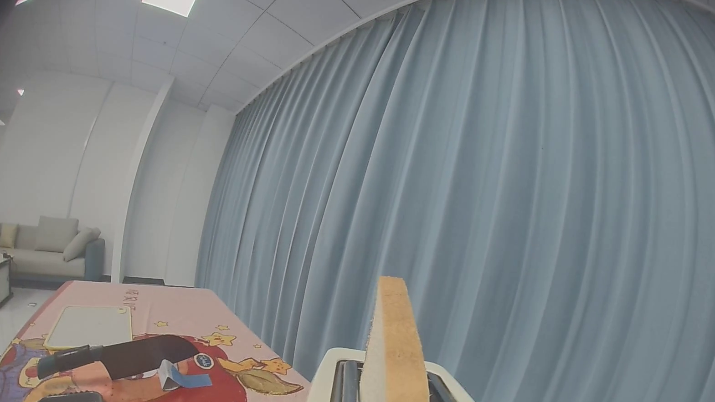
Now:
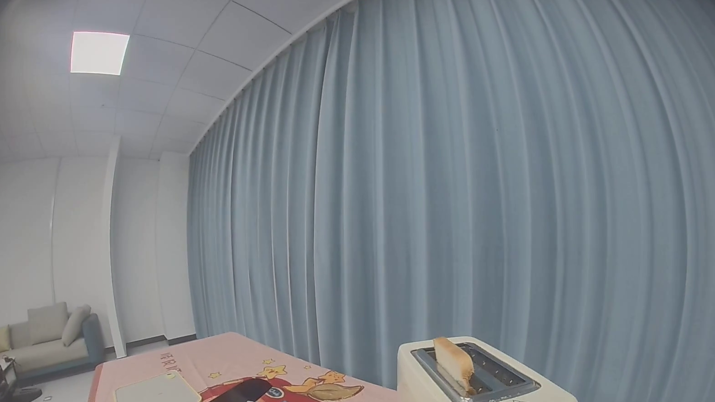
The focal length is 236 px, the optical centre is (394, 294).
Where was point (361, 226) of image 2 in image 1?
[372, 217]
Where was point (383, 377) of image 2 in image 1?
hidden
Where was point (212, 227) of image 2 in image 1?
[235, 187]
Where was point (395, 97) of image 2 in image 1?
[442, 92]
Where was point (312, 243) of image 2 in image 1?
[320, 223]
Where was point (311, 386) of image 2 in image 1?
[247, 367]
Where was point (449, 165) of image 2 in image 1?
[481, 172]
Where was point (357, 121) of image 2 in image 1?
[398, 109]
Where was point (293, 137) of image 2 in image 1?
[332, 114]
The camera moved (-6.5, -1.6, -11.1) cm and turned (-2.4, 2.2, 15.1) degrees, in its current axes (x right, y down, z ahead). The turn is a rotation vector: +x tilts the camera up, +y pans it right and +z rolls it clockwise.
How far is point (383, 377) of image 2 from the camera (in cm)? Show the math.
Same point in image 1: hidden, so can't triangulate
Estimated depth ≈ 110.5 cm
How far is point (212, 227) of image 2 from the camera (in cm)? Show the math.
Same point in image 1: (235, 187)
Lens distortion: too large to triangulate
Estimated depth ≈ 204.6 cm
